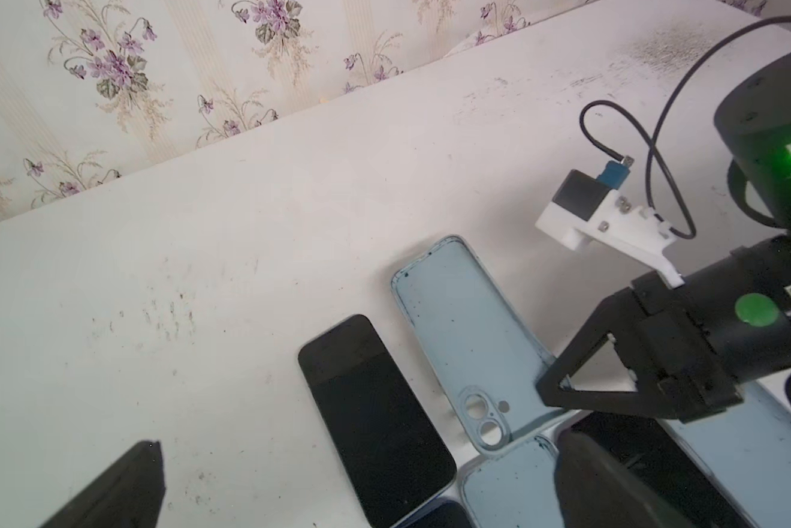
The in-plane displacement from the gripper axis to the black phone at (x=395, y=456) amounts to 2.7 cm to the right and 18.4 cm down.
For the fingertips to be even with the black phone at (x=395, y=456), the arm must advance 13.4 cm.
